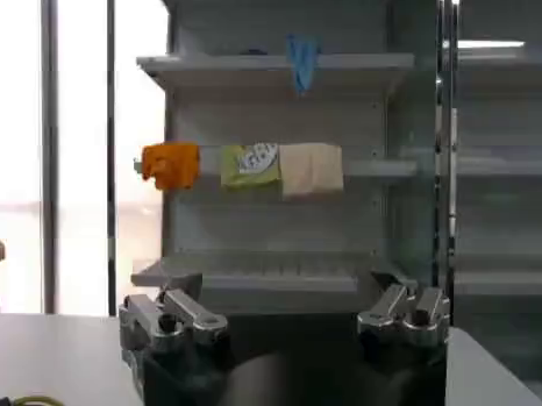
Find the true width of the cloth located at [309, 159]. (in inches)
7.3
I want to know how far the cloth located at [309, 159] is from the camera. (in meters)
1.192
